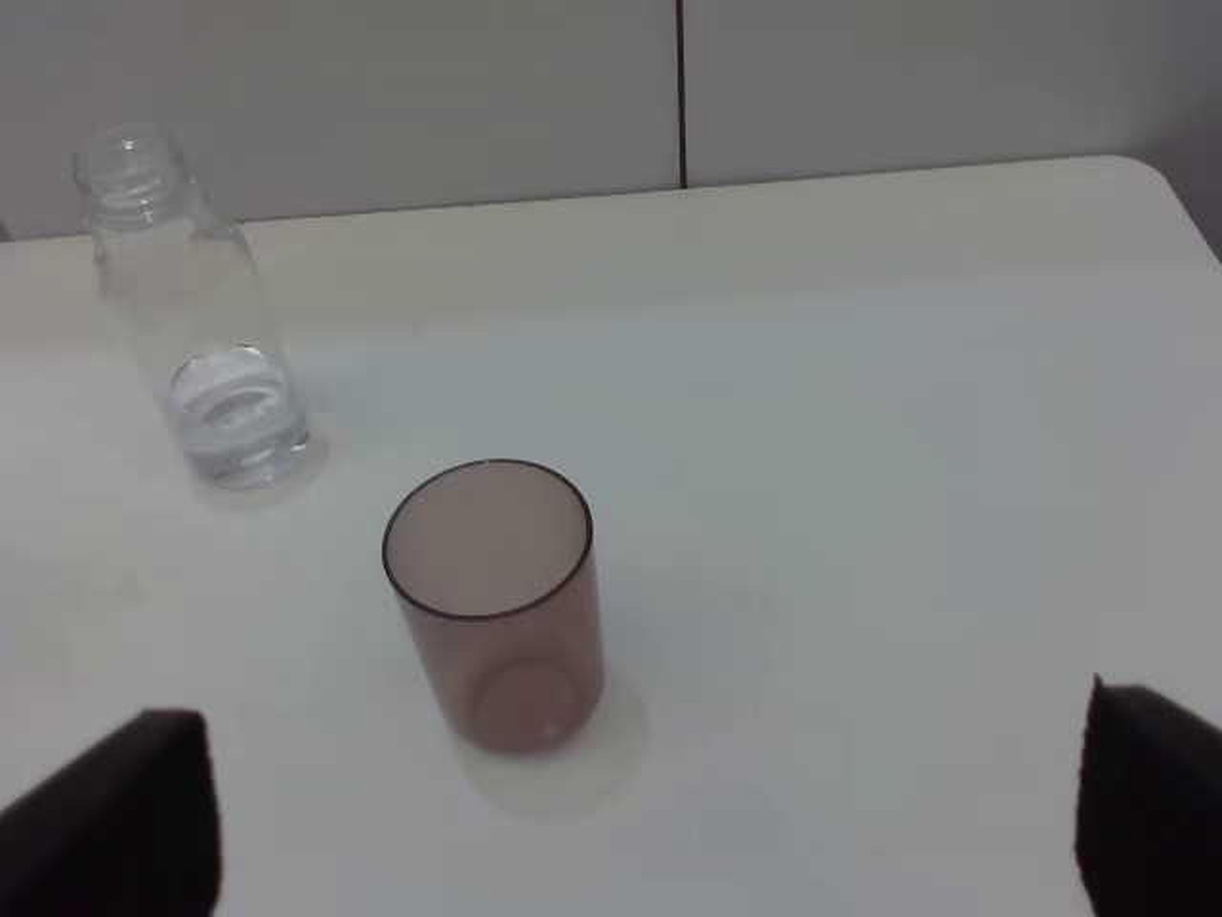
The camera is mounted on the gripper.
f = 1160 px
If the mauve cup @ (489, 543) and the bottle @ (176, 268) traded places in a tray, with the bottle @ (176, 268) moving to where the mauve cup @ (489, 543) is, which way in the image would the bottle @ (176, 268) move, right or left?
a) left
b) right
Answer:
b)
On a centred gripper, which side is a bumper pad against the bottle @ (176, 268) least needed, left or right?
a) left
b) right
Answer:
b)
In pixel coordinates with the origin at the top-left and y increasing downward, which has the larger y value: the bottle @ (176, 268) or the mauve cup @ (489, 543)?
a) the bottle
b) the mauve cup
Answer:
b)
